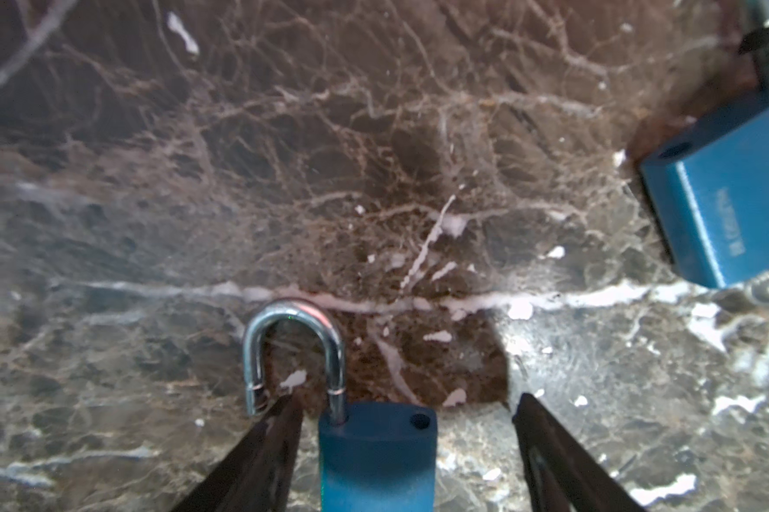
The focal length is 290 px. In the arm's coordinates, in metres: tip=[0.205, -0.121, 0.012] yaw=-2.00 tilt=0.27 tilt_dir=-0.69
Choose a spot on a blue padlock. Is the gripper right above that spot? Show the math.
Blue padlock: pixel (376, 437)
Where the gripper would land: (404, 411)
Offset right in the image ≈ -0.009 m
Offset up in the image ≈ -0.001 m
Image right, in the arm's axes = (cos(yaw), sin(yaw)) = (cos(-2.00), sin(-2.00)) = (-0.416, -0.909)
Image up, in the arm's axes = (-sin(yaw), cos(yaw)) = (0.909, -0.416)
Move = offset right · image right + offset up · image up = -0.009 · (-0.416, -0.909) + (-0.001) · (0.909, -0.416) = (0.003, 0.009) m
Target = tip + move = (0.205, -0.121) + (0.003, 0.009) = (0.208, -0.112) m
Length of the move = √(0.003² + 0.009²) = 0.009 m
Lined up (within 0.02 m)? 0.009 < 0.02, so yes
